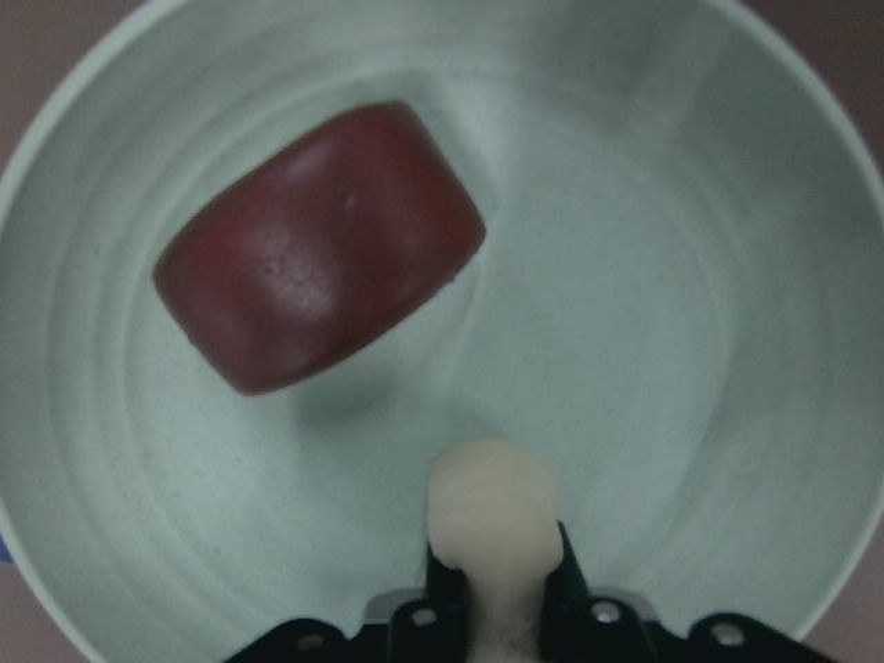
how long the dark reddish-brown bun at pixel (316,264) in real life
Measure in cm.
about 5.8cm
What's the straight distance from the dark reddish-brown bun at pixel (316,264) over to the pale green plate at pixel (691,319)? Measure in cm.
about 9.3cm
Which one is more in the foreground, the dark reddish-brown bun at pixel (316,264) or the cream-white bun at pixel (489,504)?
the dark reddish-brown bun
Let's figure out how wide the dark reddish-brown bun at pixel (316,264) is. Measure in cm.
about 3.6cm
